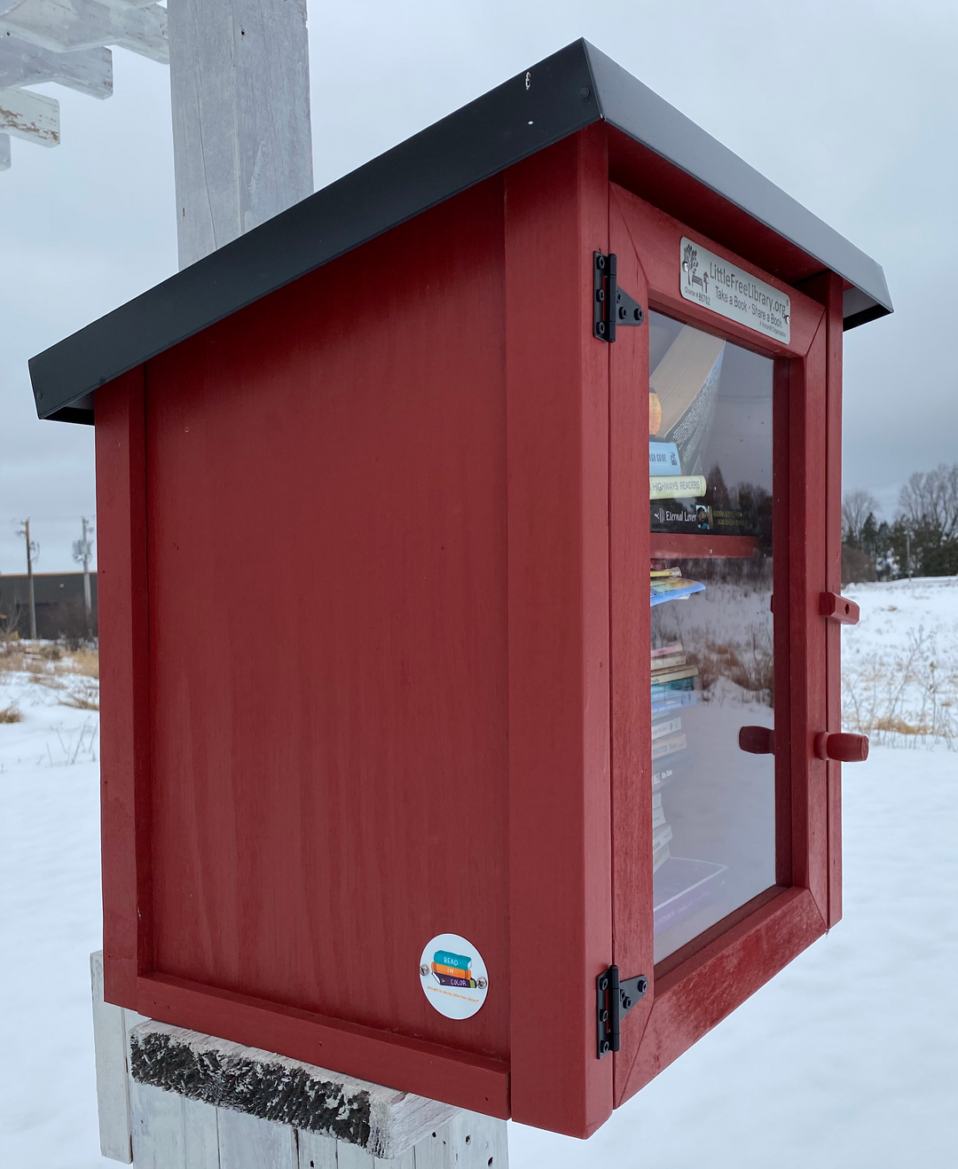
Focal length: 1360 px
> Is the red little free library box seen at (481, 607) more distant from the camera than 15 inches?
Yes
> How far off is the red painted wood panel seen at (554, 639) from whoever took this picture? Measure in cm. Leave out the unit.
69.5
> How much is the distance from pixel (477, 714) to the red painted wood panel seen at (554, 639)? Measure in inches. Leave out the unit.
2.8
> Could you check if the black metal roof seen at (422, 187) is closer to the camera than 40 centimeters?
No
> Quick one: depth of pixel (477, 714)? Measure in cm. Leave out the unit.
73.5
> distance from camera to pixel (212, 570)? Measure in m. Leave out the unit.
0.854
